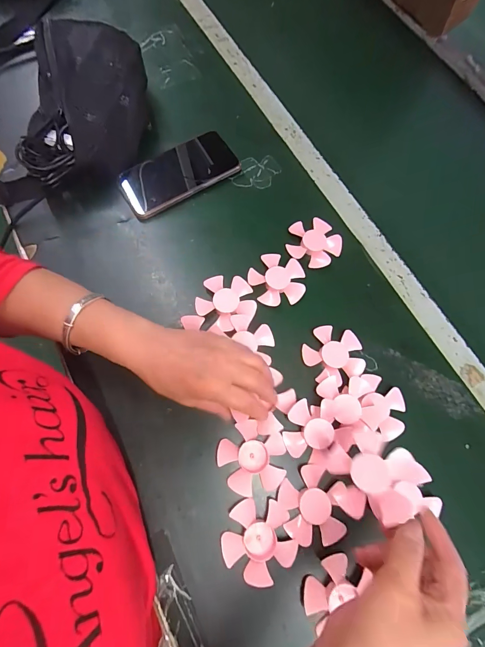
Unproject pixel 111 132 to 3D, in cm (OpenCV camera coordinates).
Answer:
(-16.9, -24.5, 40.4)

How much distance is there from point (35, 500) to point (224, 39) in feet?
2.32

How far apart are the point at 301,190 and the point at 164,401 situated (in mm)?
338

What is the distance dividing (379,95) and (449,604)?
3.426ft

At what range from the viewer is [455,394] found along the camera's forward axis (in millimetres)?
372

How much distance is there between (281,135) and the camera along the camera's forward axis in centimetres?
48.6

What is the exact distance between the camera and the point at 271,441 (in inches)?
13.44

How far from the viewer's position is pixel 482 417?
14.38 inches

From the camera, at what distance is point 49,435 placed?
20.9 centimetres

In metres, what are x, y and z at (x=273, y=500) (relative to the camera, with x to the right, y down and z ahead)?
(0.031, 0.179, 0.323)

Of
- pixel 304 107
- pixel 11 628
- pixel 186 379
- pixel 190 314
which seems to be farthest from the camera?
pixel 304 107

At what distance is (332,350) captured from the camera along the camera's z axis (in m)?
0.37

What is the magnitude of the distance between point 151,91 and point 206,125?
12.4 centimetres

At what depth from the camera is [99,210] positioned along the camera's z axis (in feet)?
1.41

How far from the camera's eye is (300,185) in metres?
0.45

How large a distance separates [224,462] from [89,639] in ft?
0.56

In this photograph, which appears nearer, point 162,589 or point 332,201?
point 162,589

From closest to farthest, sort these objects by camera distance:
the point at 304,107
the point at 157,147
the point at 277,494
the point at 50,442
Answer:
the point at 50,442 < the point at 277,494 < the point at 157,147 < the point at 304,107

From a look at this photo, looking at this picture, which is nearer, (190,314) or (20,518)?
(20,518)

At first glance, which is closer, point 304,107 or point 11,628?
point 11,628

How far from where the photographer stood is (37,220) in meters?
0.41

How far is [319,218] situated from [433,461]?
12.67 inches

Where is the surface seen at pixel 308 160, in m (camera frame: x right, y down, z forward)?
(0.098, -0.243, 0.472)
